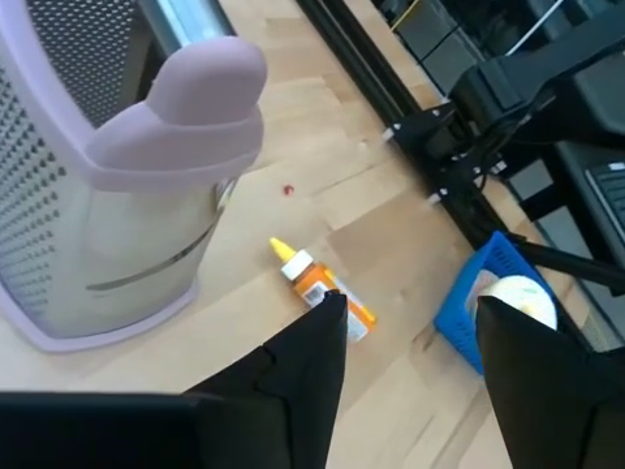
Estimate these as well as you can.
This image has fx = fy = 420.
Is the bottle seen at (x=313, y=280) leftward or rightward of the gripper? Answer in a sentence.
To reach the bottle seen at (x=313, y=280), the hand has to go left.
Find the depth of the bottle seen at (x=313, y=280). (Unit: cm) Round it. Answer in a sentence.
The photo places the bottle seen at (x=313, y=280) at a depth of 38 cm.
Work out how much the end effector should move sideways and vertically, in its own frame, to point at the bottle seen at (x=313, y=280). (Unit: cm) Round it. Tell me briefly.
Move the gripper 6 cm left and 11 cm down.
